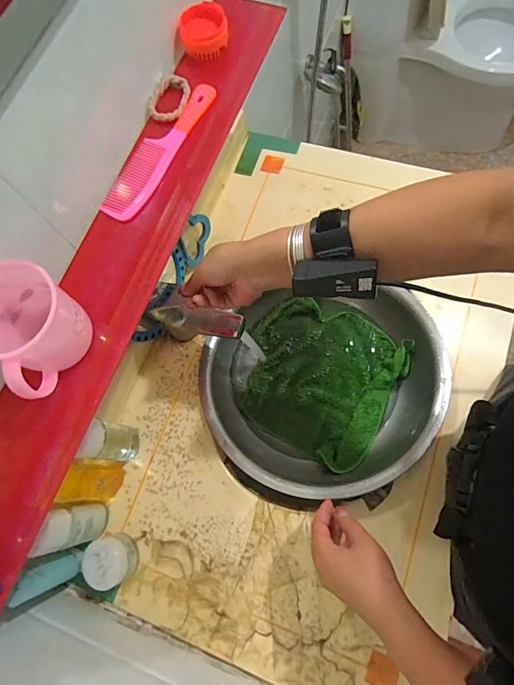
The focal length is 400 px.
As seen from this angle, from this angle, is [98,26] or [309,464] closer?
[98,26]

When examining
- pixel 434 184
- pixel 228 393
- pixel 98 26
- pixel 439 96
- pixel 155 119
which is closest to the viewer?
pixel 434 184

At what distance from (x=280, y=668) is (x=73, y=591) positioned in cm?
29.3

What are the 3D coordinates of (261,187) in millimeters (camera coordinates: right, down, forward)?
(8, -278, 722)

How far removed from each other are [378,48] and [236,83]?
1.04 meters

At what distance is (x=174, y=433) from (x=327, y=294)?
36.4 centimetres

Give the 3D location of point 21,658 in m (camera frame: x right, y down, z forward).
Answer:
(-0.230, 0.308, 0.393)

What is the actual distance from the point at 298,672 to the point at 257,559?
13.5 cm

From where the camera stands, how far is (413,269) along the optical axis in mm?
354

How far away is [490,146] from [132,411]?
1.62 meters

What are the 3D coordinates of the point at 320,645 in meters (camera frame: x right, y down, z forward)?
(0.080, 0.379, 0.505)

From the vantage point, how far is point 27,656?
15.74 inches

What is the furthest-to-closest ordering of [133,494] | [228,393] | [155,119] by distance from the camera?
[228,393], [133,494], [155,119]

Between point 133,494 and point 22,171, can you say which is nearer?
point 22,171

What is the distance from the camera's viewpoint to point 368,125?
151.5 cm

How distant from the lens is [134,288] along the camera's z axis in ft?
1.44

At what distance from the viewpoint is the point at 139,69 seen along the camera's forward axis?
47.1 centimetres

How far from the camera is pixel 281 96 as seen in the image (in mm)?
1055

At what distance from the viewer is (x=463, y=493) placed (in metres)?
0.39

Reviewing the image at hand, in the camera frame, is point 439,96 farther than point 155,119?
Yes

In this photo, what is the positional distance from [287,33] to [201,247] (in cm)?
64.7

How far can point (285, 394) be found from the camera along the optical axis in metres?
0.66

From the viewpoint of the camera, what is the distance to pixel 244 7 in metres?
0.52
